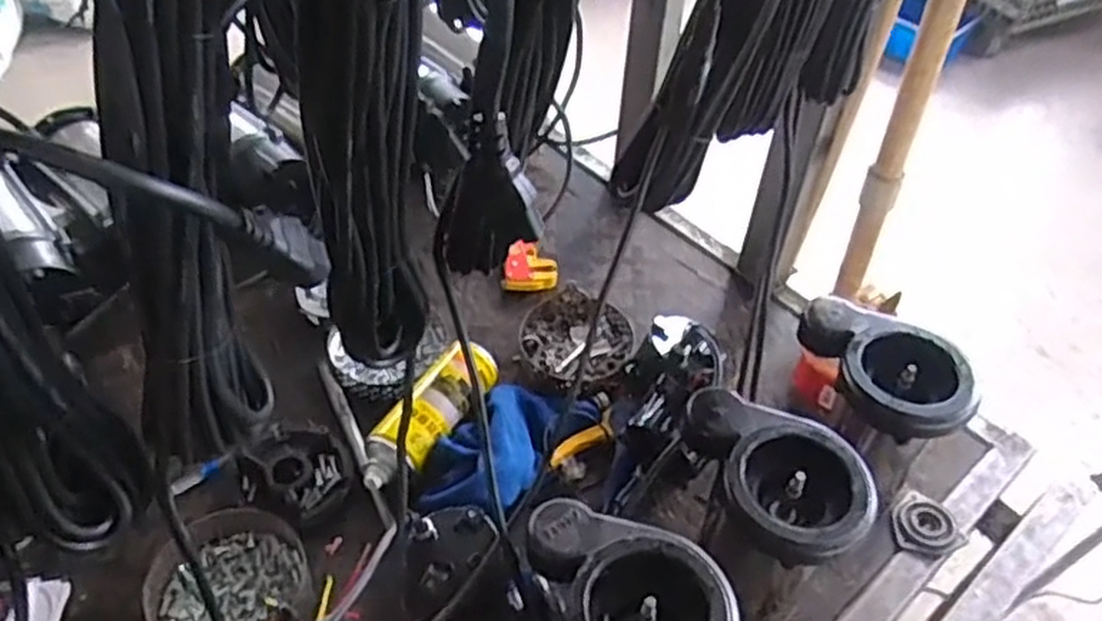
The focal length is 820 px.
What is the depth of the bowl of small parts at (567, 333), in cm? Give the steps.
Edges: (519, 336), (635, 336)
True size: about 13.9 cm
Apparent size = 635 - 519 = 116 px
Distance = focal length * true size / apparent size = 820 * 13.9 / 116 = 98.3 cm
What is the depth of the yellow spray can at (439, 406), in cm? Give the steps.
Edges: (486, 349), (365, 484)
True size: about 19.0 cm
Apparent size = sqrt((486 - 365)^2 + (484 - 349)^2) = 181 px
Distance = focal length * true size / apparent size = 820 * 19.0 / 181 = 86.1 cm
